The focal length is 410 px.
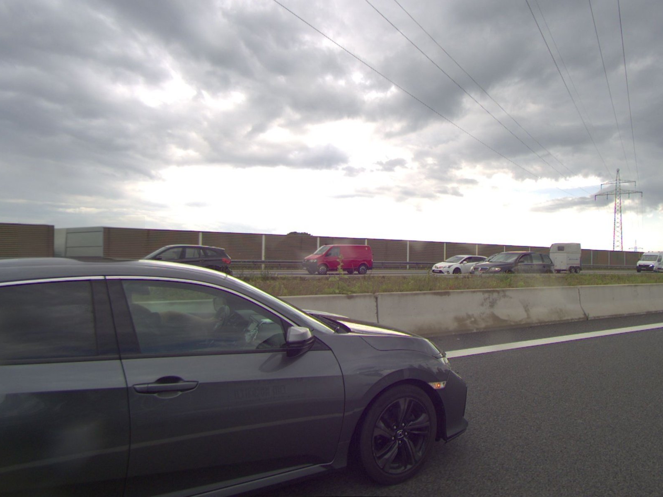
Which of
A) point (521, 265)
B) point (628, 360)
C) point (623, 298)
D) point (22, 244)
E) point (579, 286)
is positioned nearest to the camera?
point (628, 360)

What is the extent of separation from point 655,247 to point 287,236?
44.8 metres

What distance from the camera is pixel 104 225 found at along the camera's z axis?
2945cm

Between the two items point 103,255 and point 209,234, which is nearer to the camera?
point 103,255

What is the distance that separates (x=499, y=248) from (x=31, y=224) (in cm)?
4453

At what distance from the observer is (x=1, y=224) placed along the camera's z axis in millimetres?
27002

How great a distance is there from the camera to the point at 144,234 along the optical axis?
100 feet

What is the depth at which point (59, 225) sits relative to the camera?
28306 mm

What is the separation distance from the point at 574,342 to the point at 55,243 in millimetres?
31059

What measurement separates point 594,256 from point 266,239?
50.9m

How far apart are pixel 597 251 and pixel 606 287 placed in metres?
58.9

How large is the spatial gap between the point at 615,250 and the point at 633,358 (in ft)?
228

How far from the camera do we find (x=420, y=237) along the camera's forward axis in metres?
42.1

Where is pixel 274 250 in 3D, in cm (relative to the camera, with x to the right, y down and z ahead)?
(-481, 18, 3497)

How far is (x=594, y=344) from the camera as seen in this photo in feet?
21.6

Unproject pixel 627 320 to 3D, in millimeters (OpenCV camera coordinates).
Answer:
(6955, 1622, 9170)

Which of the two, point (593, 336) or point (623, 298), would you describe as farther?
point (623, 298)

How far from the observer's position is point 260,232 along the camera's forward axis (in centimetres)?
3451

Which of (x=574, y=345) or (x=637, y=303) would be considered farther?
(x=637, y=303)

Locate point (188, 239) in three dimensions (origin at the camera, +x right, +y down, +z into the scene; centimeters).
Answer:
(-1086, -67, 3186)

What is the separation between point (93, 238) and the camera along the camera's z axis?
2919 cm

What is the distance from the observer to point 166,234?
102 feet

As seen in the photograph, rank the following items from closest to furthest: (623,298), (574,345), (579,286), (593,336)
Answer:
(574,345) → (593,336) → (579,286) → (623,298)
